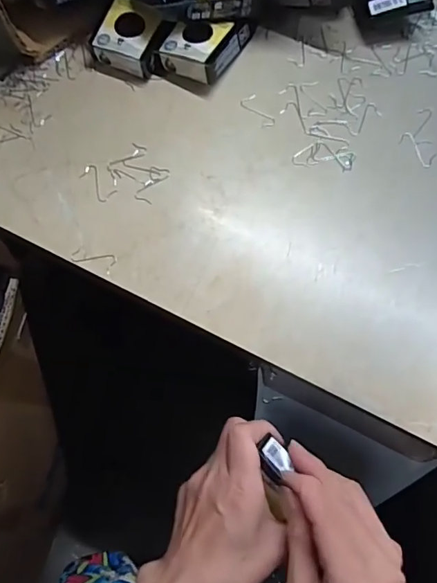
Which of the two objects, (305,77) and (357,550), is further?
(305,77)

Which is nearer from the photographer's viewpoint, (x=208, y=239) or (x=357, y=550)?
(x=357, y=550)

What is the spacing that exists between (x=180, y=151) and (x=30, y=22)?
18.0 centimetres

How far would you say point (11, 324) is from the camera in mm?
427

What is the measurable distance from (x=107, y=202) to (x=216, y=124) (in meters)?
0.117

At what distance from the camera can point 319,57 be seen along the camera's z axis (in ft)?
1.436

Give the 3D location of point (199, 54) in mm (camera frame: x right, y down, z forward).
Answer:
(-15, -195, 407)

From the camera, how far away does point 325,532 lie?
257 mm

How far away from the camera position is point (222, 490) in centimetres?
29.0

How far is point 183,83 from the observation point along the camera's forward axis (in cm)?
43.2

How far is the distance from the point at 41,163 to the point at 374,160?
282 millimetres

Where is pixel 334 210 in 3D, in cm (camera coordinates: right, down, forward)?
(9.6, -6.4, 38.7)

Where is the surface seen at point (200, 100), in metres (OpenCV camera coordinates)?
(-0.015, -0.166, 0.427)

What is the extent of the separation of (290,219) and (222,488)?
8.40 inches

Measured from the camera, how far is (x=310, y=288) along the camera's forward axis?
0.364 m

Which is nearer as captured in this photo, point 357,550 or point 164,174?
point 357,550

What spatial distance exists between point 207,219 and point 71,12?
0.762ft

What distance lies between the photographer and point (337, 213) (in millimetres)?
386

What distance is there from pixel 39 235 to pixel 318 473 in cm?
28.2

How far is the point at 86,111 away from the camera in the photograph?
16.76 inches

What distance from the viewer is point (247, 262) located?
14.64 inches

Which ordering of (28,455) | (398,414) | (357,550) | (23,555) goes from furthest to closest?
(23,555) → (28,455) → (398,414) → (357,550)

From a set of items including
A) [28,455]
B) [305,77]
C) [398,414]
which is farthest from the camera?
[28,455]
